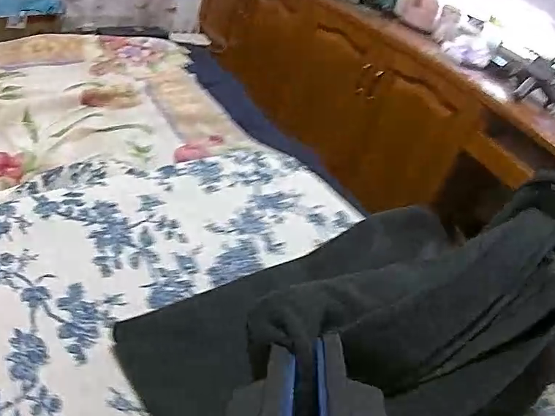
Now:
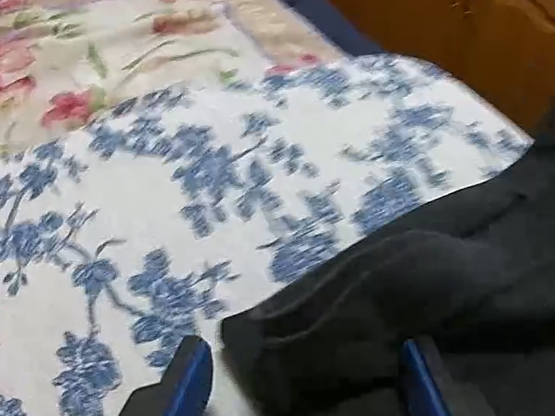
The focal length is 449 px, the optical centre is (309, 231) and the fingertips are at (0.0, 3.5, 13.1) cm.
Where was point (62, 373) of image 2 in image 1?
[12, 353]
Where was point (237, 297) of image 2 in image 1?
[125, 315]
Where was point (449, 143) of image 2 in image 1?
[292, 221]
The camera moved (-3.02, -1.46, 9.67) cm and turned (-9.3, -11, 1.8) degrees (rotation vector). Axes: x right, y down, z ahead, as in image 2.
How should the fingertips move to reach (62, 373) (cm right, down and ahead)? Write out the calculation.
Same point in image 1: (12, 353)
Lens distortion: too large to triangulate
Estimated depth ≈ 13.4 cm
Right of the camera ≈ -8.6 cm
Down from the camera ≈ 5.0 cm
From the fingertips = (right, down, depth) - fingertips = (-8.6, 5.0, 13.4) - (0.0, 3.5, 13.1) = (-8.6, 1.5, 0.3) cm
If I closed now, would that point be between the fingertips? no
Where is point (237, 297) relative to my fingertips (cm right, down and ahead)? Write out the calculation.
Same point in image 1: (125, 315)
Lens distortion: too large to triangulate
Estimated depth ≈ 16.6 cm
Right of the camera = (x - centre x) * depth / focal length = (237 - 309) * 16.6 / 449 = -2.7 cm
Down from the camera = (y - centre y) * depth / focal length = (297 - 231) * 16.6 / 449 = 2.4 cm
From the fingertips = (right, down, depth) - fingertips = (-2.7, 2.4, 16.6) - (0.0, 3.5, 13.1) = (-2.7, -1.1, 3.5) cm
If I closed now, would that point be between the fingertips? no
